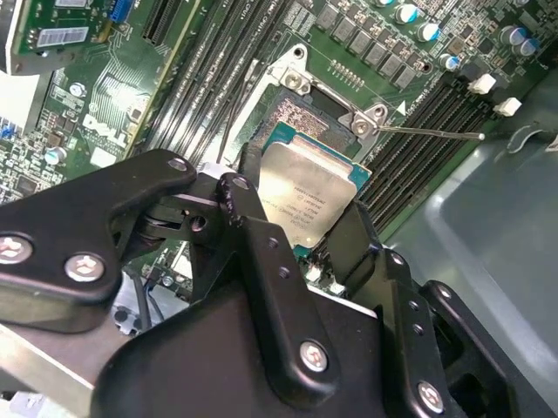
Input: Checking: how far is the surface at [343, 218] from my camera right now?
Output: 14.9cm
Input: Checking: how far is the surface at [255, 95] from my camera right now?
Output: 19.4cm
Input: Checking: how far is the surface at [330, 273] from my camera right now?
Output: 24.0cm
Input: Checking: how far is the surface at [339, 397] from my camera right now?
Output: 6.5cm
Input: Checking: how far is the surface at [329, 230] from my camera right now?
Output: 15.3cm
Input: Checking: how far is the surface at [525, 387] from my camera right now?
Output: 8.8cm
